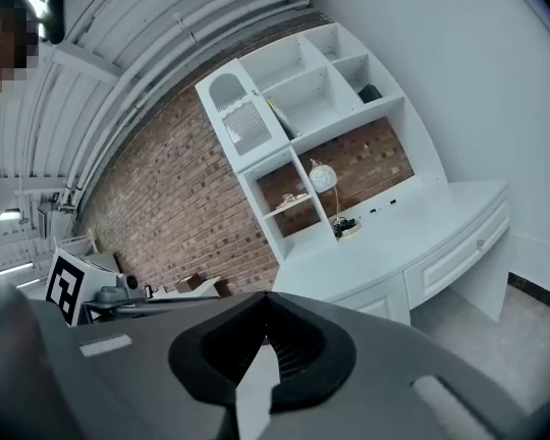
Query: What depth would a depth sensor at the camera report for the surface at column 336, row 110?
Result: approx. 79.5 centimetres
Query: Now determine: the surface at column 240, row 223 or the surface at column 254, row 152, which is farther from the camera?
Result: the surface at column 240, row 223
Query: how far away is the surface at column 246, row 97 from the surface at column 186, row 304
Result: approx. 88.0 centimetres
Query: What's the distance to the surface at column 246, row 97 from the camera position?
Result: approx. 64.7 centimetres
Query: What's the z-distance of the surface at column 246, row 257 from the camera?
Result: approx. 111.9 centimetres
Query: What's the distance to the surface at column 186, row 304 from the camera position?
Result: approx. 12.4 centimetres
